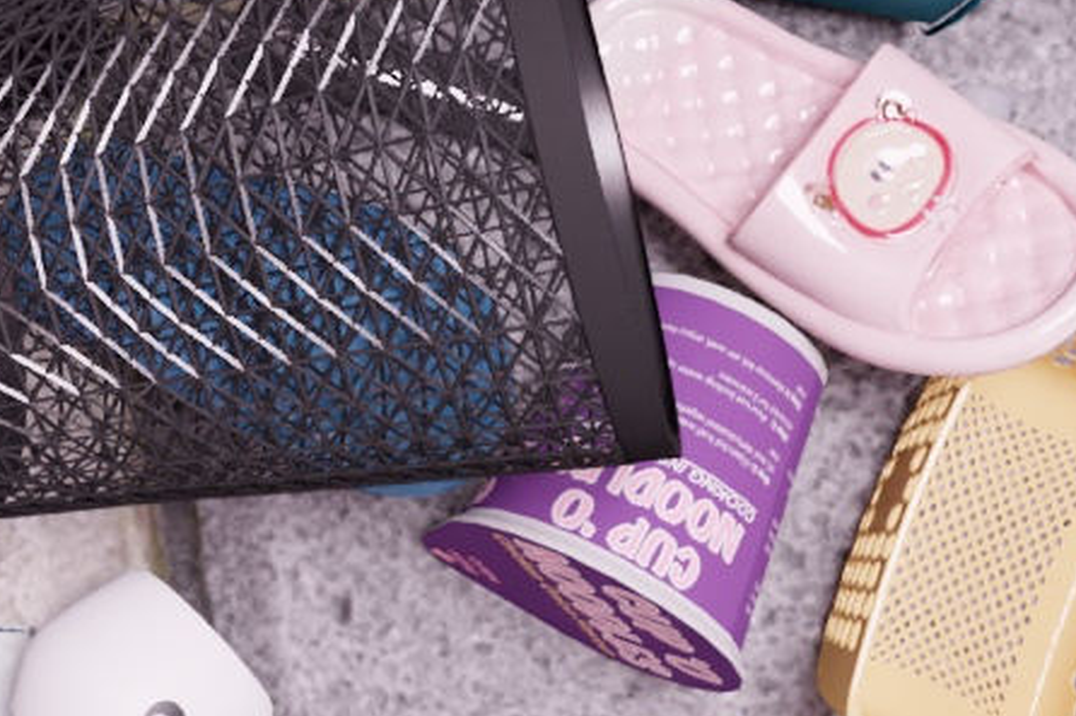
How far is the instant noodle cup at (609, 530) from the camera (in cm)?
83.4
